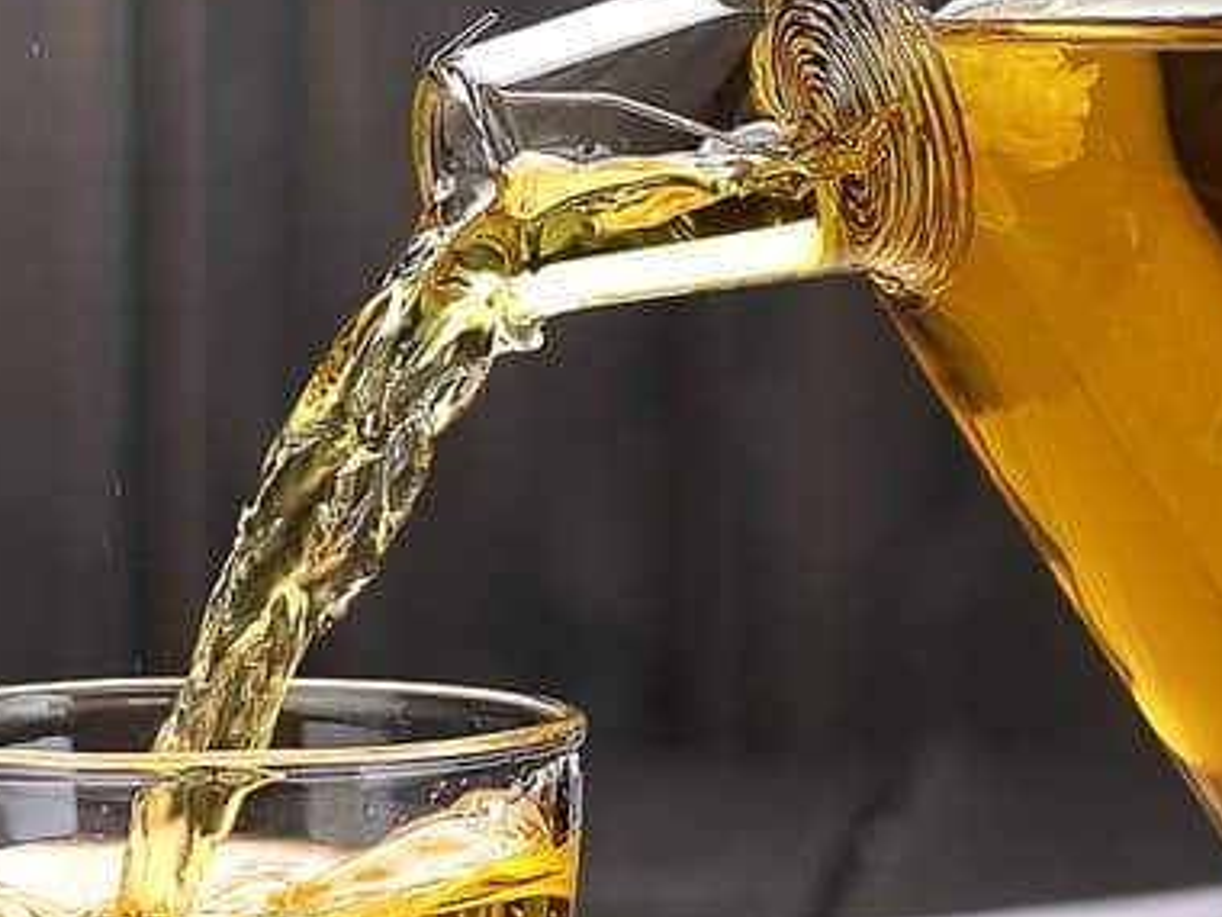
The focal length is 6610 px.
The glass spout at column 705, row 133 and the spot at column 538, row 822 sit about 69 millimetres from each other.
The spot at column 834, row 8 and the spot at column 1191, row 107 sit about 41 millimetres from each other.
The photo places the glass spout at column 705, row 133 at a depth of 626 millimetres.
